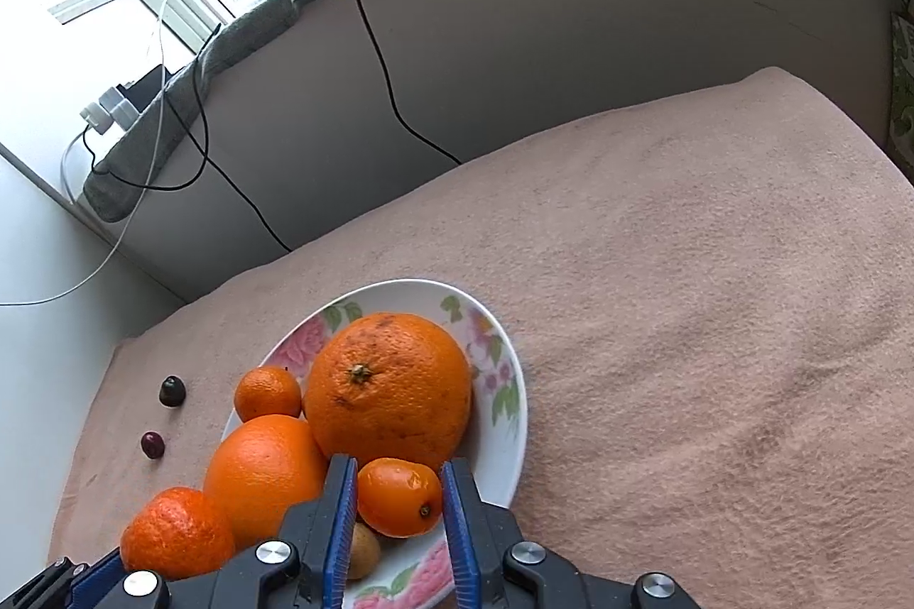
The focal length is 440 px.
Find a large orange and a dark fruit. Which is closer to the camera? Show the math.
Large orange: pixel (389, 382), depth ≈ 16.0 cm
Dark fruit: pixel (172, 392), depth ≈ 35.6 cm
Compare the depths: 16.0 < 35.6
Answer: large orange
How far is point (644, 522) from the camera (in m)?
0.132
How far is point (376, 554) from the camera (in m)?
0.169
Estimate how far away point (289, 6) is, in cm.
30.3
